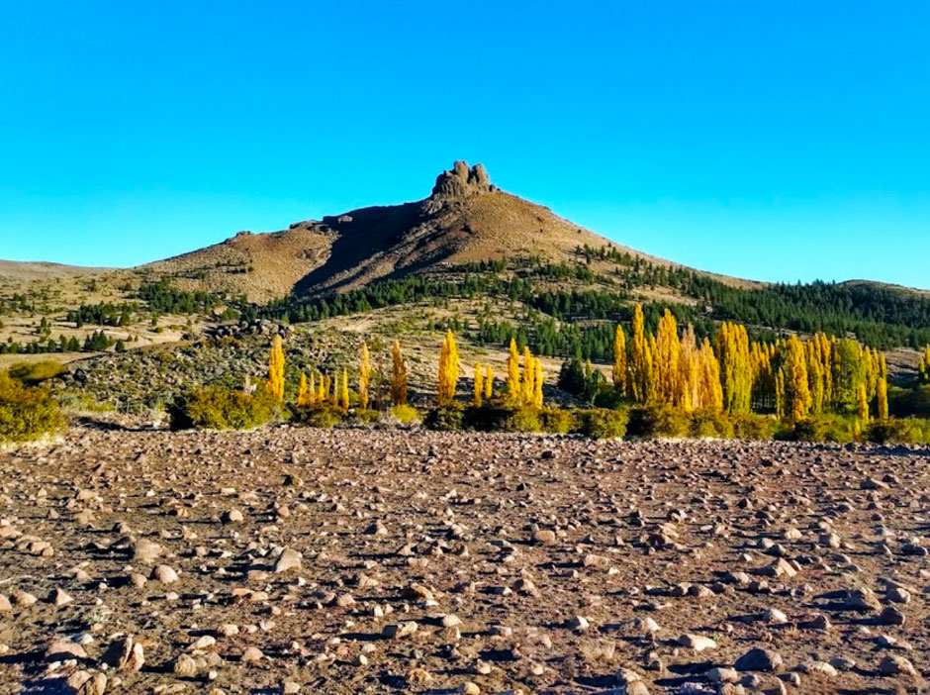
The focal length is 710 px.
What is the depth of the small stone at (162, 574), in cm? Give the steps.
Edge pixels: (150, 575), (178, 575)
Actual span ≈ 23.0 cm
Apparent span = 178 - 150 = 28 px
Depth = focal length * actual span / apparent span = 710 * 23.0 / 28 = 583.2 cm
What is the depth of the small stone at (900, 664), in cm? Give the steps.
Edge pixels: (878, 669), (916, 671)
Actual span ≈ 22.5 cm
Apparent span = sqrt((916 - 878)^2 + (671 - 669)^2) = 38 px
Depth = focal length * actual span / apparent span = 710 * 22.5 / 38 = 420.4 cm
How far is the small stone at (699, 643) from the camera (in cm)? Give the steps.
Edge pixels: (677, 639), (716, 647)
Actual span ≈ 25.0 cm
Apparent span = sqrt((716 - 677)^2 + (647 - 639)^2) = 40 px
Depth = focal length * actual span / apparent span = 710 * 25.0 / 40 = 443.8 cm
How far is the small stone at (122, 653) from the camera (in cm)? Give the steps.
Edge pixels: (100, 658), (144, 658)
Actual span ≈ 26.3 cm
Apparent span = 144 - 100 = 44 px
Depth = focal length * actual span / apparent span = 710 * 26.3 / 44 = 424.4 cm
